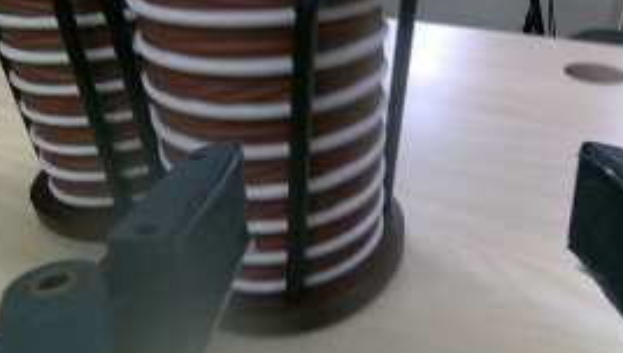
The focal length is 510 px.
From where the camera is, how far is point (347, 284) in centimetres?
19.5

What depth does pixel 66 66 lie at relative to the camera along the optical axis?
21.3 cm

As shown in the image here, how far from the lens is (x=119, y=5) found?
0.177 metres

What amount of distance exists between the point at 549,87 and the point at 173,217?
369 millimetres

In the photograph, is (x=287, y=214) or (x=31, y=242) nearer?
(x=287, y=214)

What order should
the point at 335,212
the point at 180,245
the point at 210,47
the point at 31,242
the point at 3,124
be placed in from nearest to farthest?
the point at 180,245 < the point at 210,47 < the point at 335,212 < the point at 31,242 < the point at 3,124

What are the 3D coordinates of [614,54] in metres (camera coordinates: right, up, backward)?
(0.277, 0.111, -0.427)

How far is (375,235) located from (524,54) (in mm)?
315

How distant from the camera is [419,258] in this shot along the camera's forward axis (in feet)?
0.728

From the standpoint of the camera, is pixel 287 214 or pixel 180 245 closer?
pixel 180 245

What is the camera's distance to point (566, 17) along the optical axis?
1407 mm

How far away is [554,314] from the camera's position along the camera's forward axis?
0.617 ft

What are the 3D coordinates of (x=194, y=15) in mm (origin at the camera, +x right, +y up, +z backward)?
(-32, 45, -140)

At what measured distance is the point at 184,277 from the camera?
0.243 ft

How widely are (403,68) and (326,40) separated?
55mm

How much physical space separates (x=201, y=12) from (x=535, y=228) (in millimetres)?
180

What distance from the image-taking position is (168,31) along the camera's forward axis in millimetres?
149

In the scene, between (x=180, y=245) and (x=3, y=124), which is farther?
(x=3, y=124)

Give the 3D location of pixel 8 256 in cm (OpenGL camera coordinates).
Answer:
(-13.6, -3.6, -24.7)

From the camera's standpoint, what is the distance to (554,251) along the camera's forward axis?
0.218 metres

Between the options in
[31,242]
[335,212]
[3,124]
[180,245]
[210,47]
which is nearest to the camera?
[180,245]

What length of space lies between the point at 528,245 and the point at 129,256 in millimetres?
197

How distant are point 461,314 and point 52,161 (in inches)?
7.55
